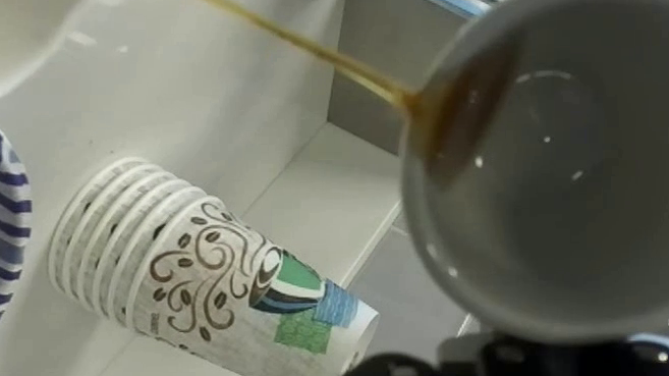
Let me know the depth of the white mug seen at (604, 162). Report lengths in inches.
6.0
dist the white mug seen at (604, 162) to the paper cup seen at (9, 16)? Report lengths in inches.
4.8
In terms of distance to the camera, which is greater: the paper cup seen at (9, 16) or the spot at (301, 45)?
spot at (301, 45)
Can you tell how far the spot at (251, 244) is from the camera? Report lengths in inches.
15.6
What distance is the spot at (194, 20) from the camera at? Report lengths in inches.
16.7
So how far is the spot at (644, 351) from the spot at (194, 20)? Report lengths in inches.
13.6
Distance of the spot at (7, 152) from the lens? Report lengths in inches.
10.9
